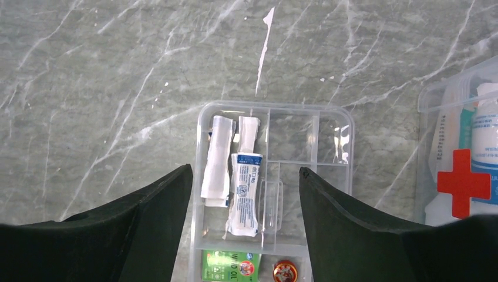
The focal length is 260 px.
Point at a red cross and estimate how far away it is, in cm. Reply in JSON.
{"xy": [464, 182], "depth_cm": 20.6}
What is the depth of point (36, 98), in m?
0.292
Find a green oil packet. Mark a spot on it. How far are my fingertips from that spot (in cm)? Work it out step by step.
Where the fingertips would meet: at (243, 171), depth ≈ 14.9 cm
Green oil packet: at (228, 267), depth ≈ 25.3 cm
Ahead = object depth - fingertip depth = 25.3 - 14.9 = 10.4 cm
Right of the fingertips ≈ -2.0 cm
Down from the fingertips ≈ 10.9 cm
Distance = √(ahead² + right² + down²) = √(10.4² + (-2.0)² + 10.9²) = 15.2 cm
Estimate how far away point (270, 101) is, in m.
0.280
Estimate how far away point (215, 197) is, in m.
0.259
